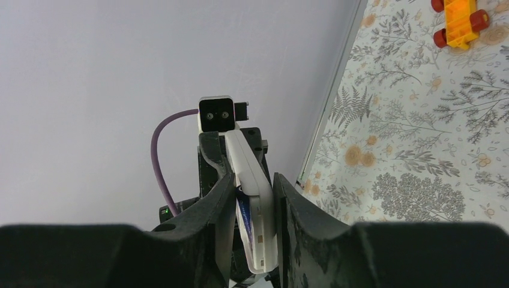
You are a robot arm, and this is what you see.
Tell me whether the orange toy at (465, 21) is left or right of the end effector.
right

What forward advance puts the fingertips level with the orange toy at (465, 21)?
293mm

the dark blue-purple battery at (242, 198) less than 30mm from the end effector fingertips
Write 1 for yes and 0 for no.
1

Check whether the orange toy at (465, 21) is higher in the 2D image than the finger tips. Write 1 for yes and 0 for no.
1

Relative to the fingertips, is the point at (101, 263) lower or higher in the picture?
lower

